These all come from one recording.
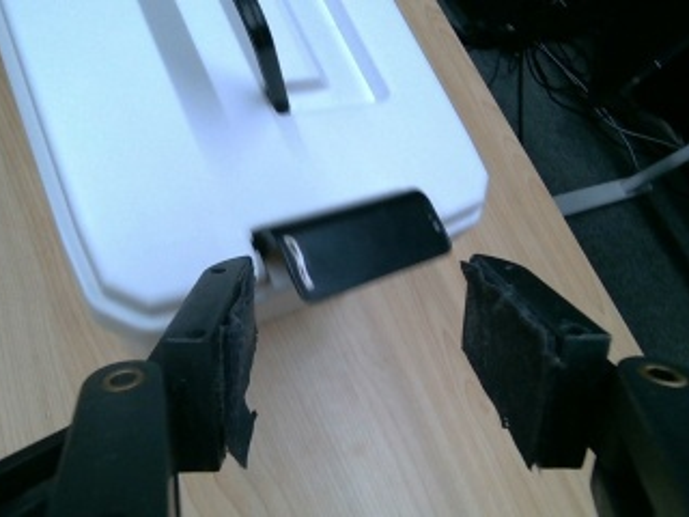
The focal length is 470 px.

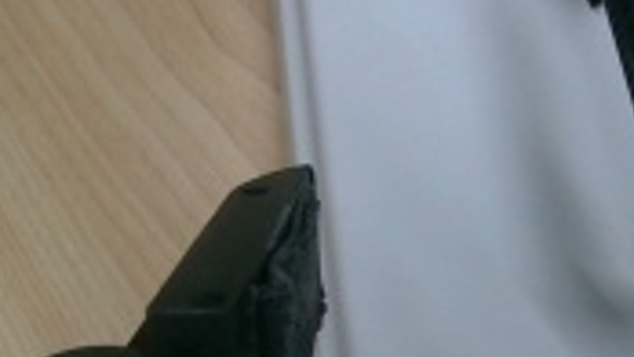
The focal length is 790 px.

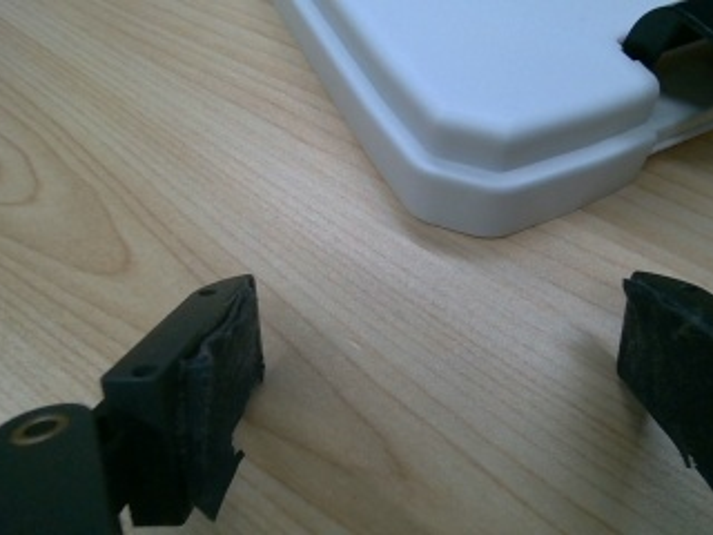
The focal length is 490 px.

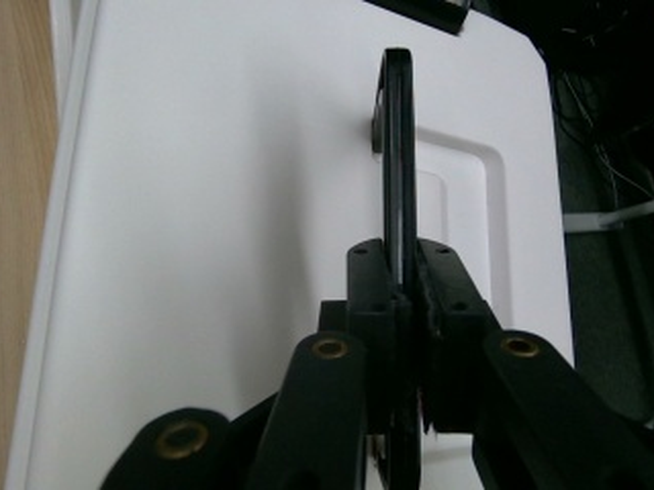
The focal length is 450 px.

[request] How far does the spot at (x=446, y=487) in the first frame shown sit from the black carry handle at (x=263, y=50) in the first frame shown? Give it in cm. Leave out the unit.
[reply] 28.7
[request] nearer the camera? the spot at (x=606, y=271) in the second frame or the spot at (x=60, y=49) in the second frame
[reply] spot at (x=606, y=271) in the second frame
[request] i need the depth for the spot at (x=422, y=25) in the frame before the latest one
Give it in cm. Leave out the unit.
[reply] 11.4
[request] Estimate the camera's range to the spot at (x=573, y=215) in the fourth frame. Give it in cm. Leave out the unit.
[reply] 142.3
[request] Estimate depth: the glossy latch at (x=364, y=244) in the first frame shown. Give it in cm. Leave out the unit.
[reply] 15.7
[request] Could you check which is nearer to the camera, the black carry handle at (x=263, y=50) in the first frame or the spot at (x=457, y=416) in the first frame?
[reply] black carry handle at (x=263, y=50) in the first frame
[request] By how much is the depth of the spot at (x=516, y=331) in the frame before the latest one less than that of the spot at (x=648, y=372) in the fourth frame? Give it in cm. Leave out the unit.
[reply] 136.7
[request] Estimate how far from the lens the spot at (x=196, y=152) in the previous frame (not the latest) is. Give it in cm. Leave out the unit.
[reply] 13.8
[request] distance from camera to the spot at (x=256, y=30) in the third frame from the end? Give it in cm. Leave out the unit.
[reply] 23.8
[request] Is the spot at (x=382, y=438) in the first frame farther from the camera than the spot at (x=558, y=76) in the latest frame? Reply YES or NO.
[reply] NO
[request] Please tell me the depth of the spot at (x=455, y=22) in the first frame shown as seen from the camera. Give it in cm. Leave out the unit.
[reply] 151.2
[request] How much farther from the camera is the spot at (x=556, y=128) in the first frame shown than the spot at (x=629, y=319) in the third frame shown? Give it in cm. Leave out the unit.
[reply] 144.1
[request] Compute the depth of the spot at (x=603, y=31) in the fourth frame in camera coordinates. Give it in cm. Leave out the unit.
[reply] 139.9
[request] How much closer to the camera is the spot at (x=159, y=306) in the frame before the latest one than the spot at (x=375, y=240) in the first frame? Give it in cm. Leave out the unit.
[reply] 4.4
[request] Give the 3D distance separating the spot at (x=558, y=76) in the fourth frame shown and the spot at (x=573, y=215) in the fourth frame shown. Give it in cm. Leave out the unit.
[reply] 54.2
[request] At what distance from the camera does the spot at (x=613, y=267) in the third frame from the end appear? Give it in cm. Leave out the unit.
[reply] 18.9
